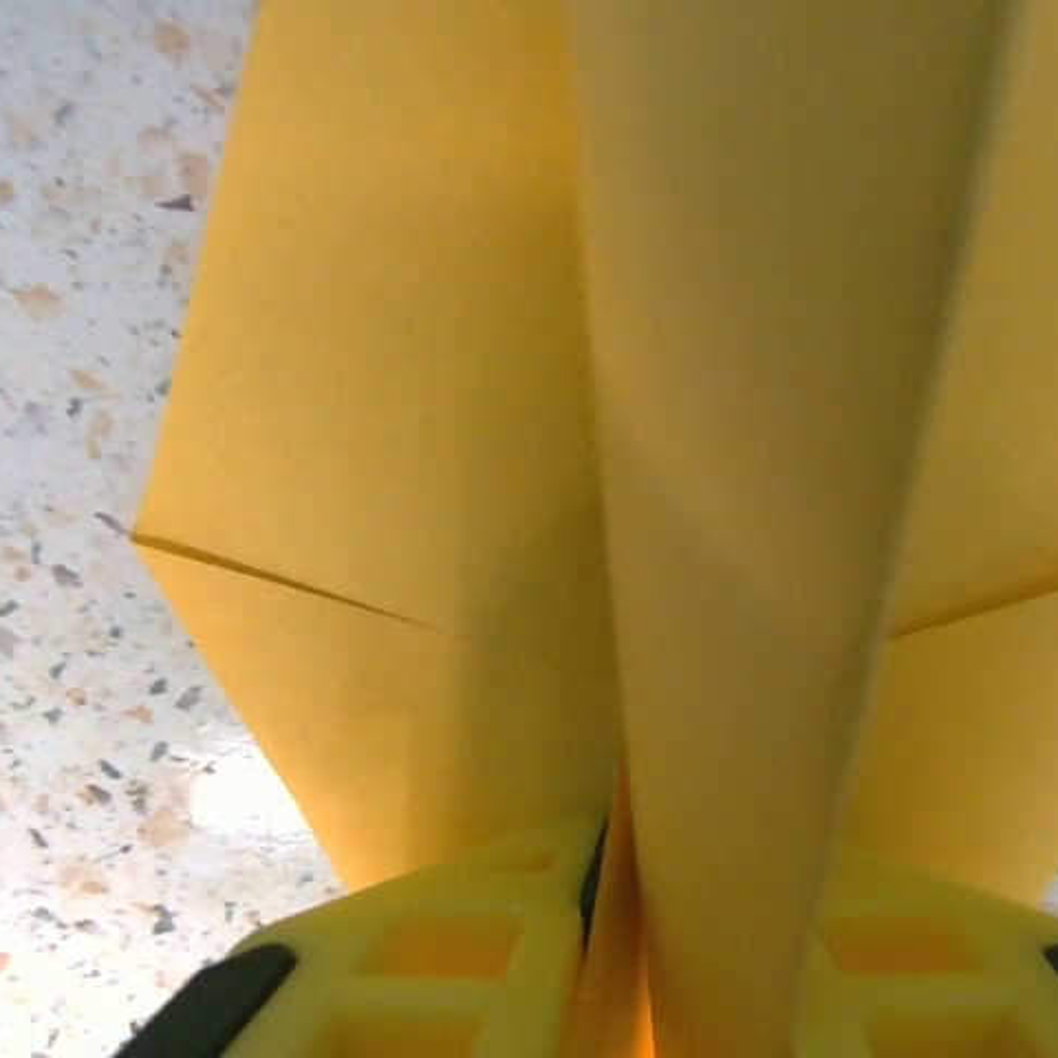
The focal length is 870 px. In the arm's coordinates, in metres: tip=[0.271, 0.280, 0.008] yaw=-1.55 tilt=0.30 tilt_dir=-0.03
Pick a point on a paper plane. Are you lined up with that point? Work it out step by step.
Paper plane: pixel (428, 441)
Going straight down, the gripper lands at: (664, 858)
Offset right in the image ≈ -0.022 m
Offset up in the image ≈ 0.045 m
Image right, in the arm's axes = (cos(yaw), sin(yaw)) = (cos(-1.55), sin(-1.55)) = (0.021, -1.000)
Image up, in the arm's axes = (-sin(yaw), cos(yaw)) = (1.000, 0.021)
Move = offset right × image right + offset up × image up = -0.022 × (0.021, -1.000) + 0.045 × (1.000, 0.021) = (0.045, 0.023) m
Goal = tip + move = (0.271, 0.280) + (0.045, 0.023) = (0.316, 0.303) m
Distance to move = √(0.045² + 0.023²) = 0.051 m
Lined up (within 0.02 m)? 0.051 ≥ 0.02, so no
